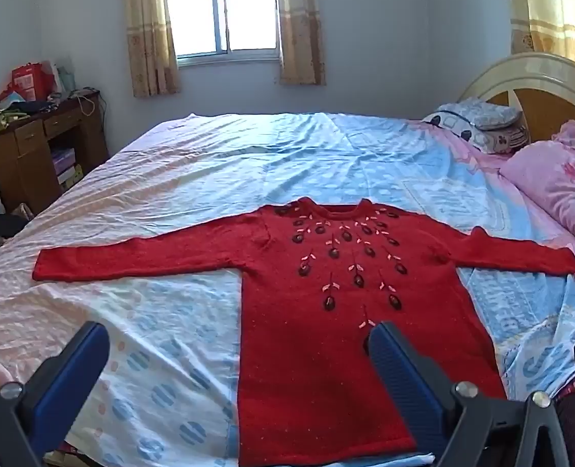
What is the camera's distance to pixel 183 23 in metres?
1.93

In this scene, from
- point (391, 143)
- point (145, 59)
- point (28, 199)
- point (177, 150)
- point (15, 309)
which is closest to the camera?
point (15, 309)

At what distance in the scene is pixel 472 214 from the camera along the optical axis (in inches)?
26.09

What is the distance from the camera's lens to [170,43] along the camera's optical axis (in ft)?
6.25

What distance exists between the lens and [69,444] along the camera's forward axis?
0.22m

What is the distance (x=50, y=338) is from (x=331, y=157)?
87.6 cm

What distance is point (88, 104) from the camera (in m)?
1.91

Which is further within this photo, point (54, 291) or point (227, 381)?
point (54, 291)

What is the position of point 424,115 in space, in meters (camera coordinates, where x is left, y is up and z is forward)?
(-1.180, 0.964, 2.299)

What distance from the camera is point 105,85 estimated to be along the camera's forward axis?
2032 millimetres

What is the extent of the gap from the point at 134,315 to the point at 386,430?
348 millimetres

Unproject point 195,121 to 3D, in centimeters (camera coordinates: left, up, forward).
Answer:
(44.6, 56.6, 144.6)

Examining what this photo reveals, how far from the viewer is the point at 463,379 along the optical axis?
31.2cm

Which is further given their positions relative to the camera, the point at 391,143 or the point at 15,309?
the point at 391,143

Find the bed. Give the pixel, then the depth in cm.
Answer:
[195,172], 81.0 cm

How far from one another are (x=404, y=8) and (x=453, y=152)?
167.9cm

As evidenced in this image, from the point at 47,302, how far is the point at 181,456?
1.030 ft

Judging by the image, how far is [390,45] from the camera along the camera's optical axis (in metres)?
2.02
